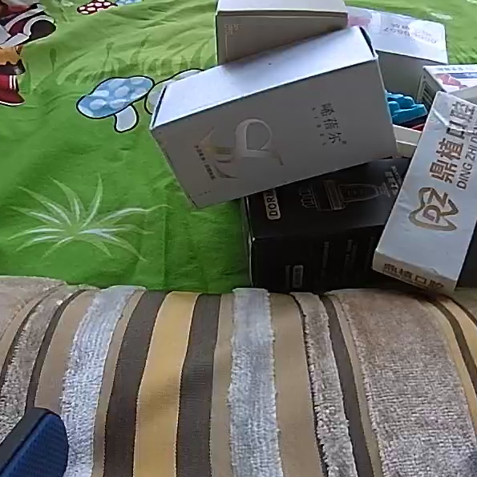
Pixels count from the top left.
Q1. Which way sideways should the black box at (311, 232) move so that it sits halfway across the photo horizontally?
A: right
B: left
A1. B

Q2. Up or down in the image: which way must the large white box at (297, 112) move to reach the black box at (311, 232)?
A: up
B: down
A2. B

